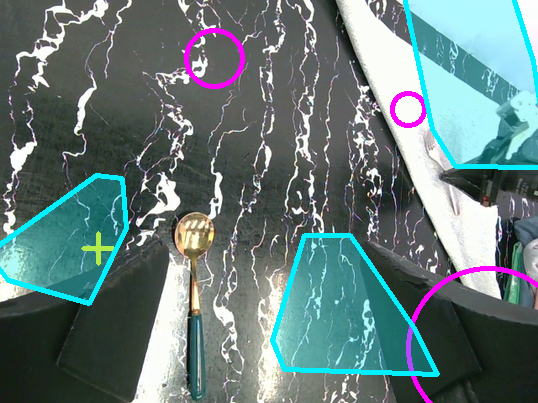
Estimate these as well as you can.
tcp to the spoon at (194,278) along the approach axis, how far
Ignoring sideways offset, the spoon at (194,278) is ahead of the fingertips along the gripper's axis by 7.7 cm.
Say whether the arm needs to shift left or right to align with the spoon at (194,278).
The side of the gripper that the spoon at (194,278) is on is the left.
